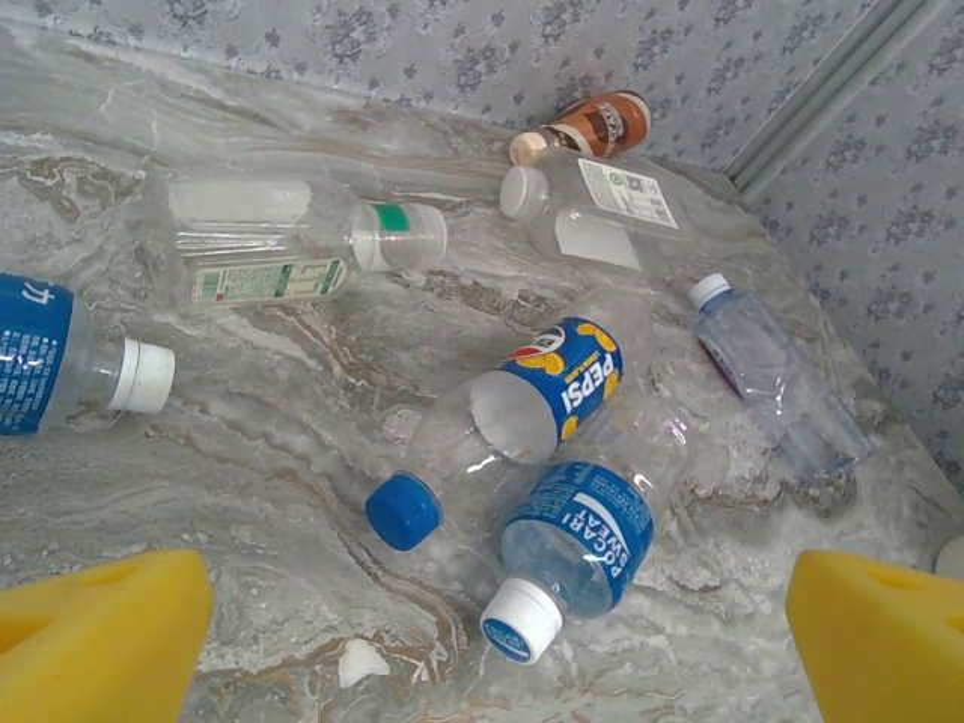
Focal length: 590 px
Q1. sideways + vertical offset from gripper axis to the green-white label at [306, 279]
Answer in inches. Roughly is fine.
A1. Aligning the claw with the green-white label at [306, 279] in the tool frame takes 4 inches left and 1 inch down.

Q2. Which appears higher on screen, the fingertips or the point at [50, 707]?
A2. The fingertips are higher in the frame.

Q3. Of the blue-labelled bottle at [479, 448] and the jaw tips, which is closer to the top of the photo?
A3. The blue-labelled bottle at [479, 448] is closer to the top edge than the jaw tips.

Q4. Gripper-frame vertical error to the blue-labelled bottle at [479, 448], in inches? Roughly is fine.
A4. The up/down move of the end effector in its own frame that lines it up with the blue-labelled bottle at [479, 448] is 3 inches down.

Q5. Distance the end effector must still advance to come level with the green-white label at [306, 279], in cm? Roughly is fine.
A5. Looks like 23 centimetres.

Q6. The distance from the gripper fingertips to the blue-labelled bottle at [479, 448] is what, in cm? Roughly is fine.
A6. The fingertips are 18 centimetres from the blue-labelled bottle at [479, 448].

